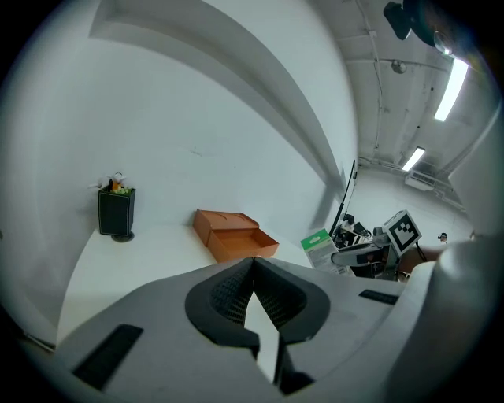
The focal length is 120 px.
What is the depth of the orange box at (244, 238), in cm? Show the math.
Real size ≈ 30.9 cm
Edges: (198, 235), (276, 241)
Size in the image = √((276 − 198)² + (241 − 235)²) = 78 px
Distance from the camera = focal length × real size ÷ size in the image = 120 × 30.9 ÷ 78 = 47.5 cm
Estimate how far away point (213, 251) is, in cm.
35.2
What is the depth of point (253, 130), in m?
0.54
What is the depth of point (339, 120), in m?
0.91
